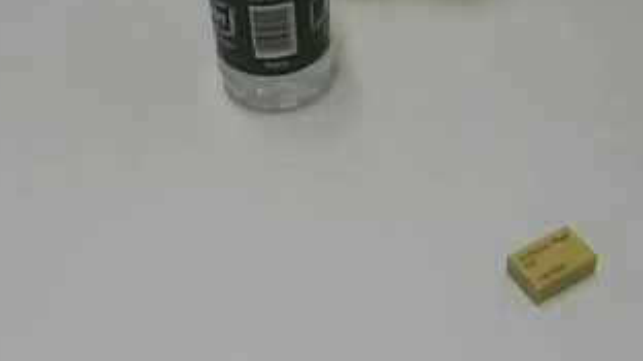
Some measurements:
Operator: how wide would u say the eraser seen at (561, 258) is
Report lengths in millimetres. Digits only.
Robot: 23
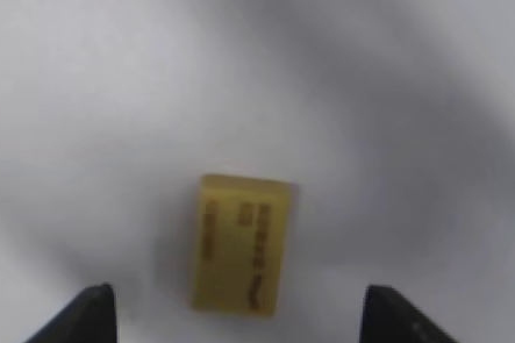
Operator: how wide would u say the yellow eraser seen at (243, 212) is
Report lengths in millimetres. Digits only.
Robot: 21
